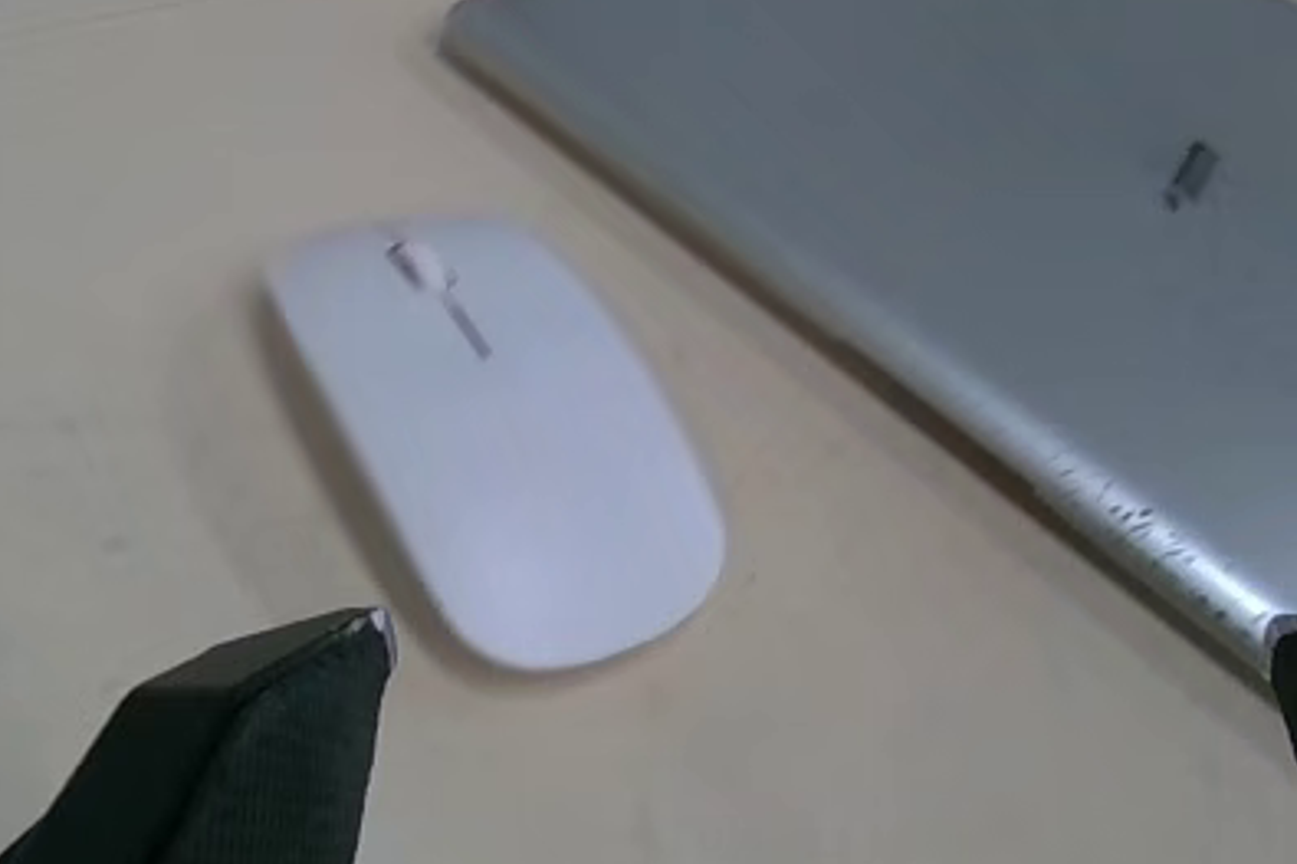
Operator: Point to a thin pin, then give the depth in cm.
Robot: I don't see a thin pin.
Operator: Locate a mouse and estimate the distance from the camera (cm).
Robot: (x=497, y=441), 21cm
